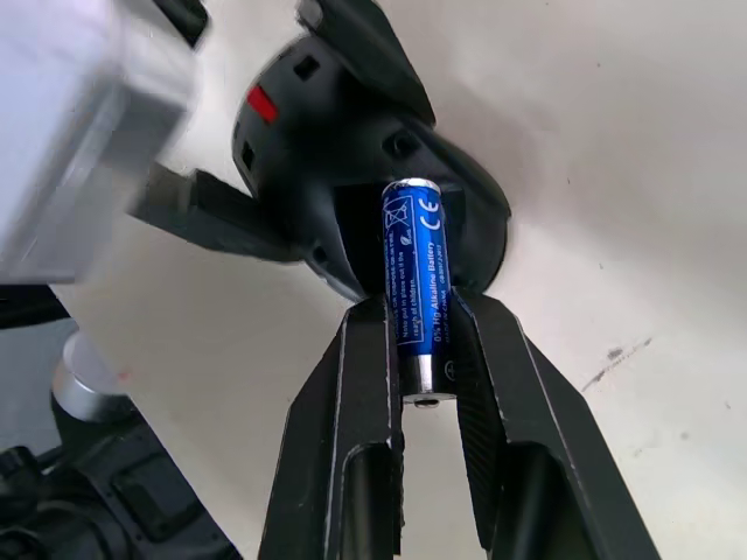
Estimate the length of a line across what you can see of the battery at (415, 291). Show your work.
Actual span ≈ 1.3 cm
Edge pixels: (387, 293), (450, 290)
Apparent span = √((450 - 387)² + (293 - 290)²) = 63 px
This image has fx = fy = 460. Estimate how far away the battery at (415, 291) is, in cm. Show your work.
Depth = focal length · actual span / apparent span = 460 · 1.3 / 63 = 9.5 cm
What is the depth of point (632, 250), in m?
0.136
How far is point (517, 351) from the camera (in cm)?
7.2
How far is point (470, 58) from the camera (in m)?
0.151
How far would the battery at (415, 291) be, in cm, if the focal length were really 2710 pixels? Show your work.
Depth = focal length · actual span / apparent span = 2710 · 1.3 / 63 = 55.9 cm
